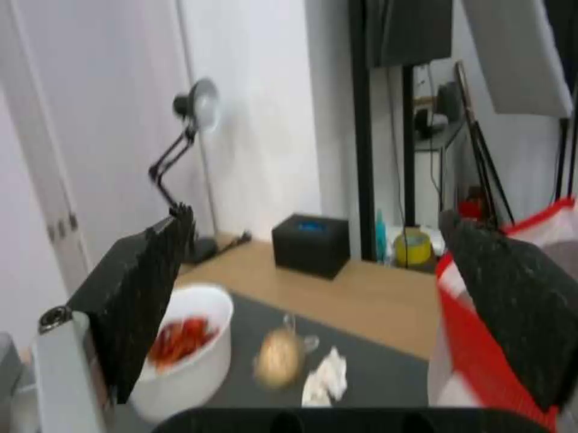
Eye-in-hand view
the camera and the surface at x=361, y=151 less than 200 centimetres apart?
Yes
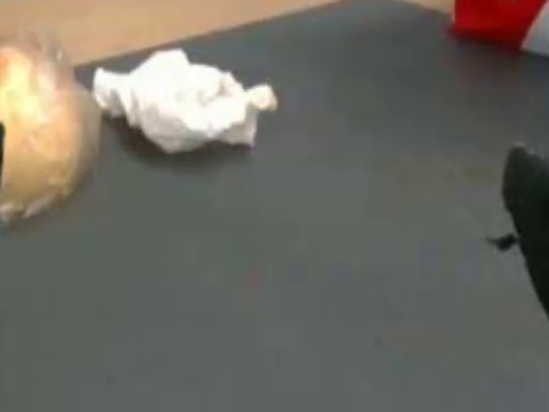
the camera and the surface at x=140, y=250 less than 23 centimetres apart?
No
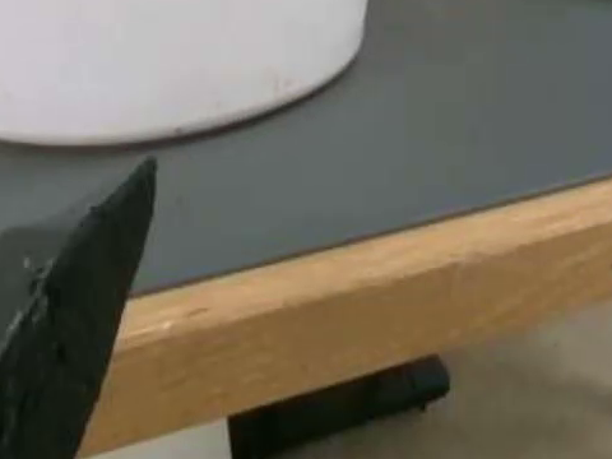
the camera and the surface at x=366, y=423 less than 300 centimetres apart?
Yes
